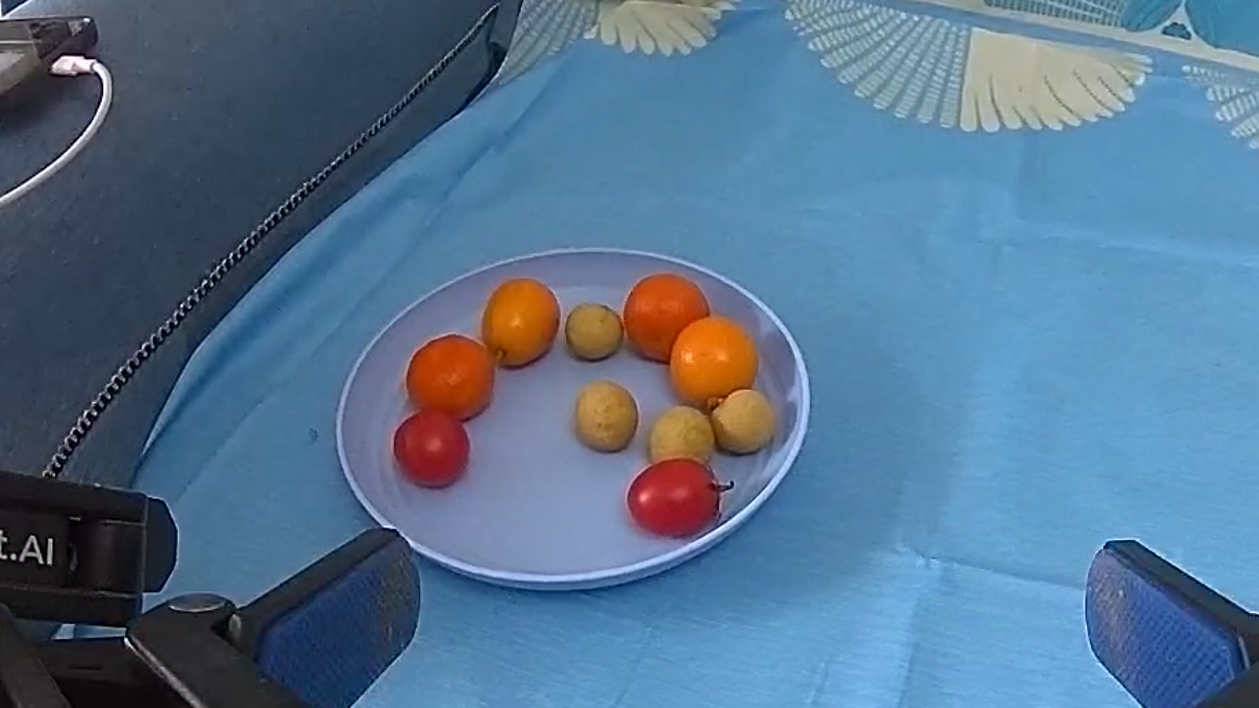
### After turning the image 90 degrees clockwise, is the large orange at (661, 306) above or below the blue sofa armrest at (285, 33)?
below

### In a top-to-bottom list of what's in the photo, would the blue sofa armrest at (285, 33) be placed ahead of the large orange at (661, 306)?
yes

### To lose sight of the blue sofa armrest at (285, 33) as quickly as possible by panning, which way should the camera go, left or right?
right

